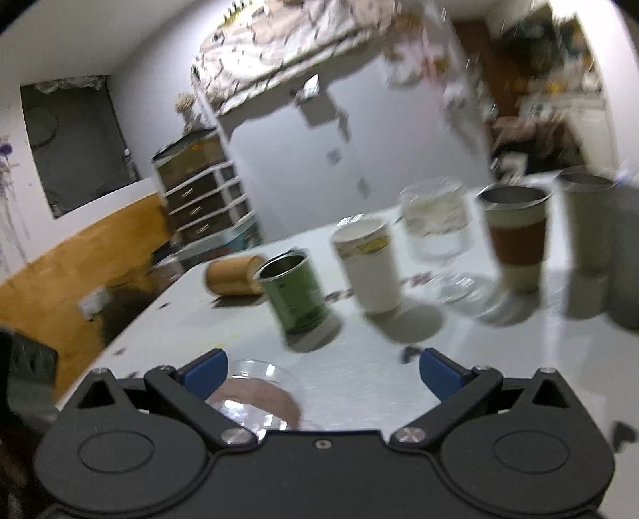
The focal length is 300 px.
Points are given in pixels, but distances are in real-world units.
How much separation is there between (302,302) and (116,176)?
1.528 metres

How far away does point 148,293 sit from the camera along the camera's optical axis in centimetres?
100.0

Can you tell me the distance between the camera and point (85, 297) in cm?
93.4

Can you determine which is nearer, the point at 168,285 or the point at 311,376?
the point at 311,376

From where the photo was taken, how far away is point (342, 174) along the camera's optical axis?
3.957ft

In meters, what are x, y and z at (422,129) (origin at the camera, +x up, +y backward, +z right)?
(0.590, -1.033, 0.383)

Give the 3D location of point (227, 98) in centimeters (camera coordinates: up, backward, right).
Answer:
(78.4, -107.7, -43.3)

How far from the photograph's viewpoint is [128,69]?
1.077m

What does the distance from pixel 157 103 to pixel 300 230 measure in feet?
3.409

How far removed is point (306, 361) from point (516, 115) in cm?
338.6

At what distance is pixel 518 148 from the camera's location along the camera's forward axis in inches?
36.54

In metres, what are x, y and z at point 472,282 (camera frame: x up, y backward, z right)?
(-0.006, -0.311, 0.167)

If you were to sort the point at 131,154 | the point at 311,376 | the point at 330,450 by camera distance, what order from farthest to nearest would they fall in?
the point at 131,154, the point at 311,376, the point at 330,450

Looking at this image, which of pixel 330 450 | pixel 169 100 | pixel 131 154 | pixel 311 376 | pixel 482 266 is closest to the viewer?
pixel 330 450

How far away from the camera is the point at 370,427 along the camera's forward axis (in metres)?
0.203

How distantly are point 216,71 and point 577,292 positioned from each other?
143.6 cm

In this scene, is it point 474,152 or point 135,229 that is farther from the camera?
point 135,229

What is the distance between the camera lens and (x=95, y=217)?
3.404 ft

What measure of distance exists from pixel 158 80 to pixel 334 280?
1500 millimetres

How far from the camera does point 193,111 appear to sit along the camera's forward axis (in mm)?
1108

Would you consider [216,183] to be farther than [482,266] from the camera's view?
Yes

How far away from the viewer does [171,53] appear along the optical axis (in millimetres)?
1018

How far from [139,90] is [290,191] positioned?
3.533ft
